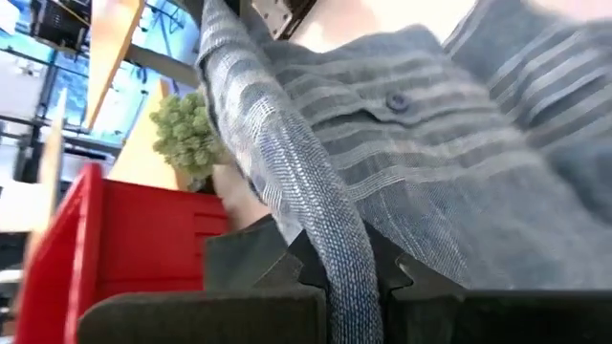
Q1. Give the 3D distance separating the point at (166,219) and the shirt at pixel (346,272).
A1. roughly 17.4 inches

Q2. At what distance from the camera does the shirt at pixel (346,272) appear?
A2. roughly 2.7 inches

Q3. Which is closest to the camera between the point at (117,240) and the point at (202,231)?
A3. the point at (117,240)

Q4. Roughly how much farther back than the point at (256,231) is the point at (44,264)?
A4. roughly 7.5 inches

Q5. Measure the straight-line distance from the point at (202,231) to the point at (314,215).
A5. roughly 17.6 inches

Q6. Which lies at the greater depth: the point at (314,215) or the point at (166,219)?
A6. the point at (166,219)

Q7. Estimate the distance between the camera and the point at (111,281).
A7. roughly 14.0 inches

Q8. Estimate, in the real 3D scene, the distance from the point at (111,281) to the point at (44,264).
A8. roughly 11.6 inches

